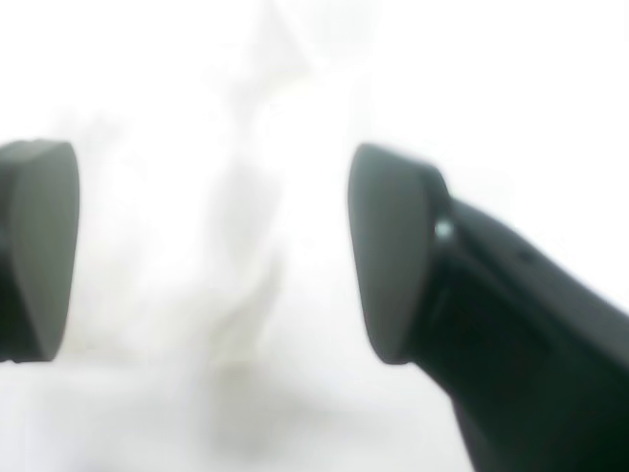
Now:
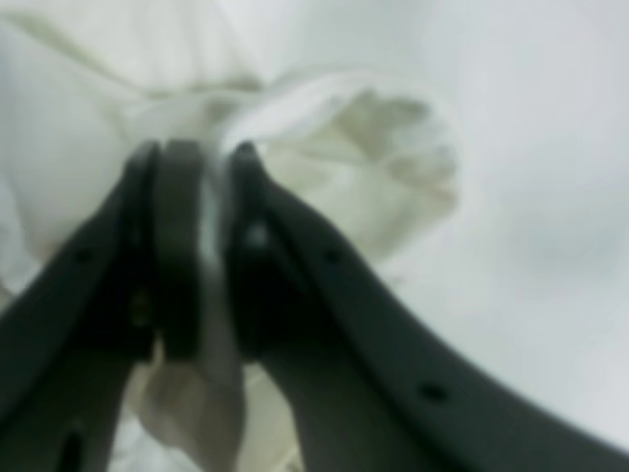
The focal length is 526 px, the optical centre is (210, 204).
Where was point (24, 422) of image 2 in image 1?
on the gripper
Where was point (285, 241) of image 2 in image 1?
on the gripper
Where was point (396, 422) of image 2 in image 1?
on the gripper
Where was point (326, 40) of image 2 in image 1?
out of view
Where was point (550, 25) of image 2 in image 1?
out of view
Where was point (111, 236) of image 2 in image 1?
on the gripper
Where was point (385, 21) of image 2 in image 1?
out of view
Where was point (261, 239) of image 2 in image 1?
on the gripper
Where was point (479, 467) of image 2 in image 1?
on the gripper
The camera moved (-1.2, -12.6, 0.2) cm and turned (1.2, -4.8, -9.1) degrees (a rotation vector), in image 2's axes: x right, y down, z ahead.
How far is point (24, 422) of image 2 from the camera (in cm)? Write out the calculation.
Same point in image 1: it moves with the camera, so can't triangulate
Depth ≈ 5.7 cm
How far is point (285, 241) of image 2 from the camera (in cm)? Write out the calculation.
Same point in image 1: it moves with the camera, so can't triangulate
Depth ≈ 8.9 cm
